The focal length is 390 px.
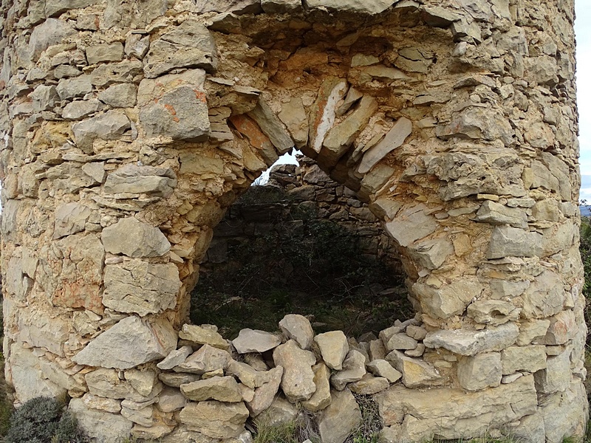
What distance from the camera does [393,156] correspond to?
3322 mm

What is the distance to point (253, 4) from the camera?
2617 mm

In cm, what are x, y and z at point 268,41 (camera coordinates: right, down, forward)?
(-20, -136, 296)

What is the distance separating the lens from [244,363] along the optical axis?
118 inches

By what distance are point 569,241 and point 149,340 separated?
133 inches

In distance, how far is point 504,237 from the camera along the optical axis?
9.32 feet

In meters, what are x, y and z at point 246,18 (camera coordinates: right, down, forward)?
(-0.34, -1.41, 2.71)

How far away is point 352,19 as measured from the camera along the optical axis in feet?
9.05

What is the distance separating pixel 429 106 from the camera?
10.4 feet

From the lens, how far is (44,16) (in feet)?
9.86

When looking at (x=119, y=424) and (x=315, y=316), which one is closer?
(x=119, y=424)

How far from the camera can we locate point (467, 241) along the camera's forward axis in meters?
3.05

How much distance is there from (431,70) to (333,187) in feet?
12.8

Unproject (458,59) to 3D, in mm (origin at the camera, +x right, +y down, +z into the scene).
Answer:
(1205, -1199, 2891)

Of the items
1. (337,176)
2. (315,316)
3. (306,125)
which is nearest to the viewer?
(306,125)

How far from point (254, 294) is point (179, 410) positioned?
9.95ft

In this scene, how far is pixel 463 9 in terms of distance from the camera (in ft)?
9.43

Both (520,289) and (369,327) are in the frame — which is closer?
(520,289)

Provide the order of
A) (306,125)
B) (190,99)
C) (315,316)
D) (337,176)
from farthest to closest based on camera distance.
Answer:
(315,316) → (337,176) → (306,125) → (190,99)

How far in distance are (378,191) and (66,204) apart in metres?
2.47

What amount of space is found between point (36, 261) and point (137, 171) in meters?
1.15

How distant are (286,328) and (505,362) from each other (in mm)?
1687

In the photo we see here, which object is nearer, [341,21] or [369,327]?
[341,21]
